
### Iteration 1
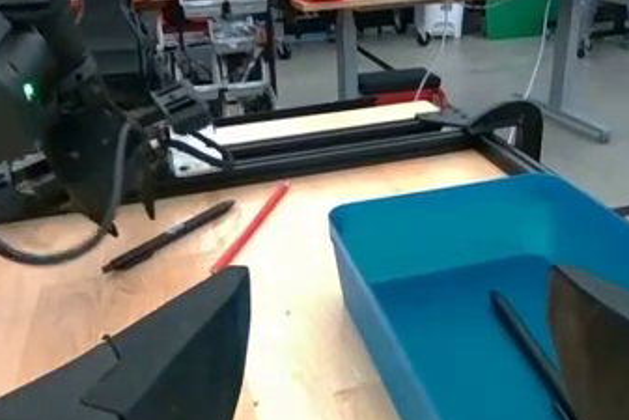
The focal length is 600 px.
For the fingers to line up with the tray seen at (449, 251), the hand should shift 7.3 centimeters right.

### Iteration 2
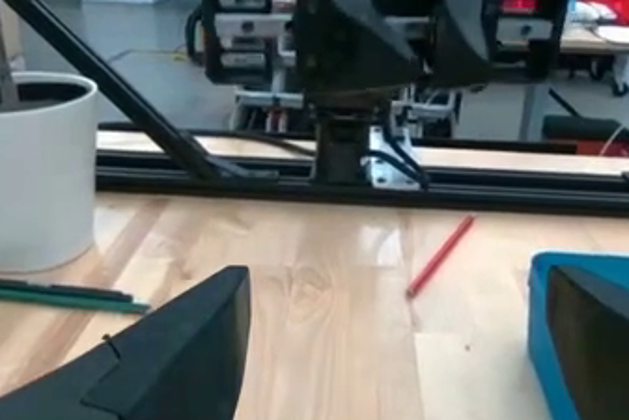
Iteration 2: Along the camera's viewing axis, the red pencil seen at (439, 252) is 53.9 centimeters out.

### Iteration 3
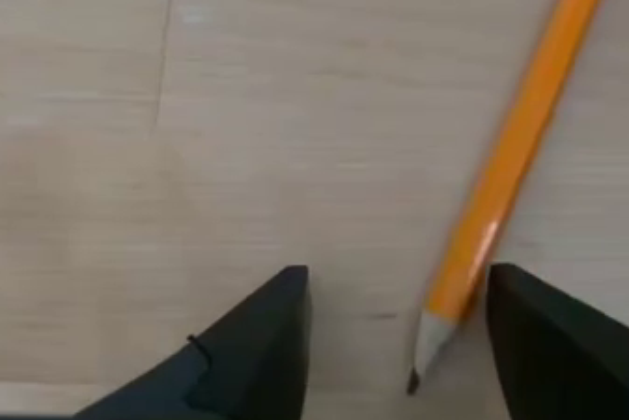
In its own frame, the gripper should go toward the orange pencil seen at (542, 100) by 2.8 centimeters right and 3.1 centimeters up.
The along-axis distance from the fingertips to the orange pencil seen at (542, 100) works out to 1.7 centimeters.
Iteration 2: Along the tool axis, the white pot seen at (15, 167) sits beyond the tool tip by 31.8 centimeters.
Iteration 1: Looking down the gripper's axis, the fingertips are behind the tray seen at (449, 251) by 32.1 centimeters.
